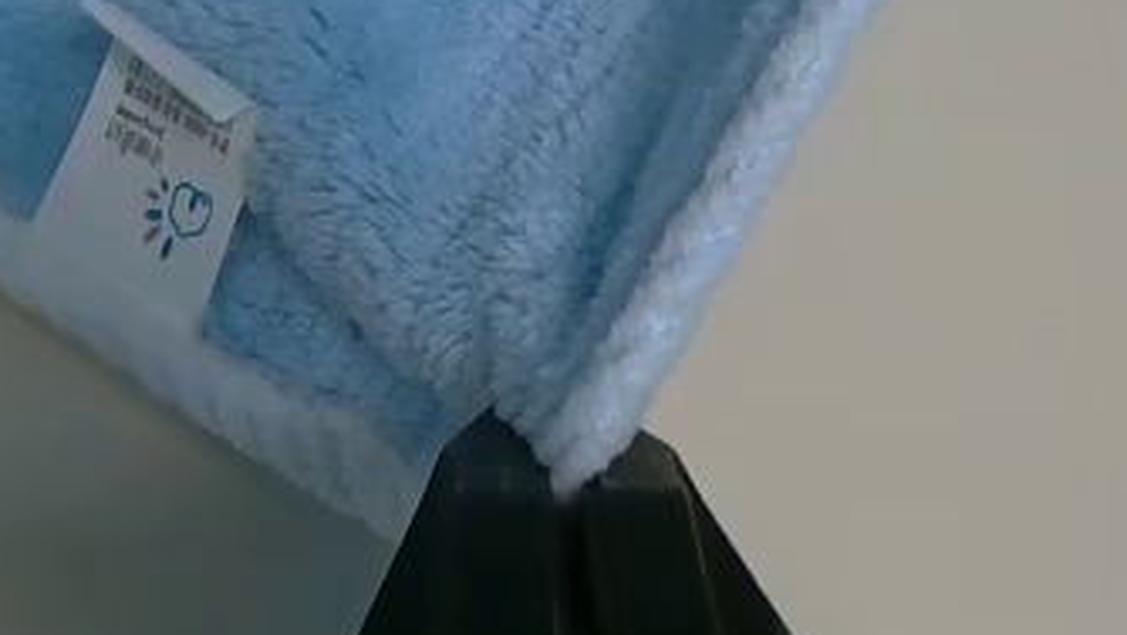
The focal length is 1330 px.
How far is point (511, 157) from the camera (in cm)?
13.5
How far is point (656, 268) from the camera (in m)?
0.114
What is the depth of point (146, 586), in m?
0.161
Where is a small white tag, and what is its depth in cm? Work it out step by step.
Location: (156, 163)
Endpoints: (105, 281), (181, 54)
Size in pixels = √((181 − 105)² + (281 − 54)²) = 239 px
True size ≈ 2.5 cm
Distance from the camera = focal length × true size ÷ size in pixels = 1330 × 2.5 ÷ 239 = 13.9 cm
